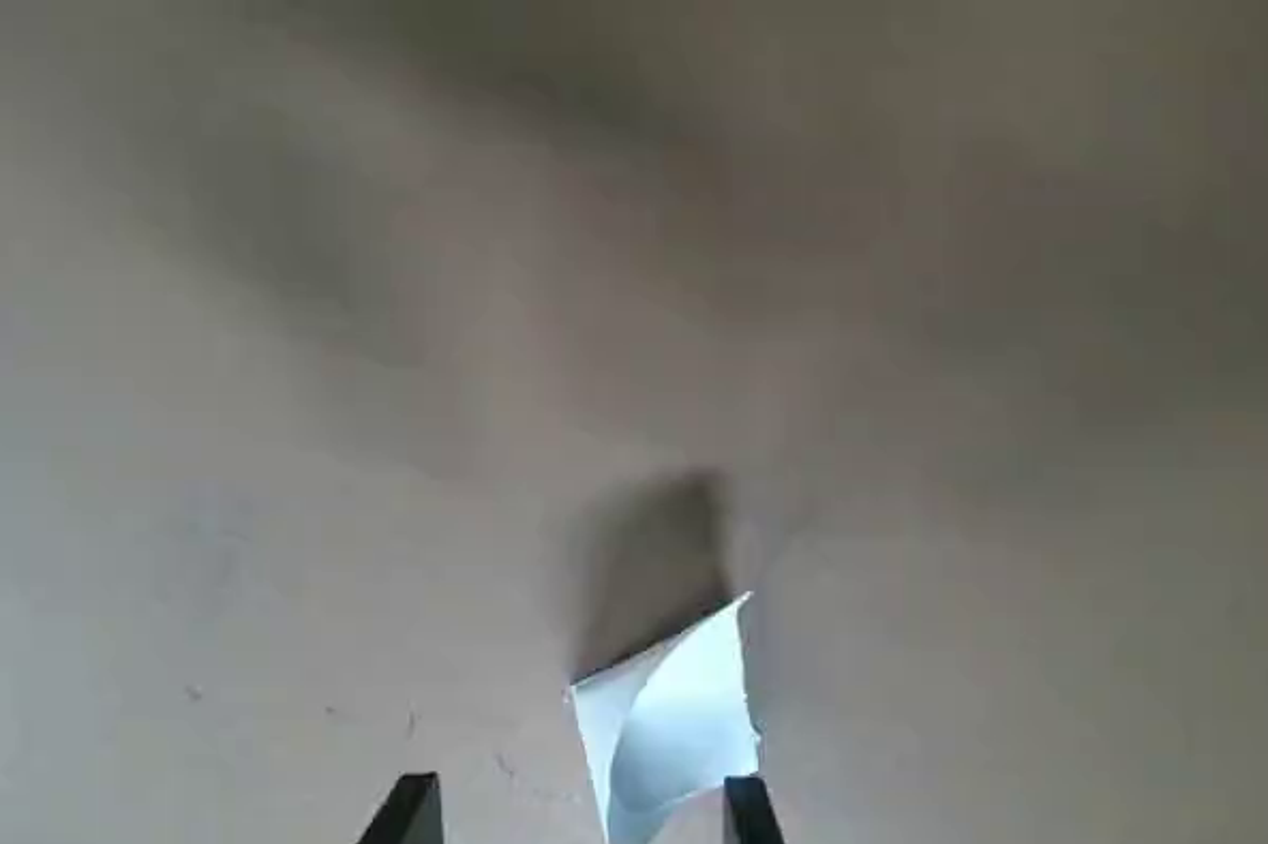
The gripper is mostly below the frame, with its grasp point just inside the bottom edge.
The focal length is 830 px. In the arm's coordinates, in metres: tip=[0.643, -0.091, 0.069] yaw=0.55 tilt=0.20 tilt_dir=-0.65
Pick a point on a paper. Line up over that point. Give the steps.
Paper: pixel (665, 727)
Where the gripper would land: (582, 655)
Gap right in the picture ≈ 0.021 m
Gap up in the picture ≈ -0.018 m
Picture right, in the arm's axes = (cos(yaw), sin(yaw)) = (cos(0.55), sin(0.55)) = (0.853, 0.523)
Picture up, in the arm's axes = (-sin(yaw), cos(yaw)) = (-0.523, 0.853)
Move = gap right × picture right + gap up × picture up = 0.021 × (0.853, 0.523) + (-0.018) × (-0.523, 0.853) = (0.027, -0.004) m
Goal = tip + move = (0.643, -0.091) + (0.027, -0.004) = (0.670, -0.095) m
Distance to move = √(0.027² + (-0.004)²) = 0.027 m
Already lined up (within 0.02 m)? 0.027 ≥ 0.02, so no
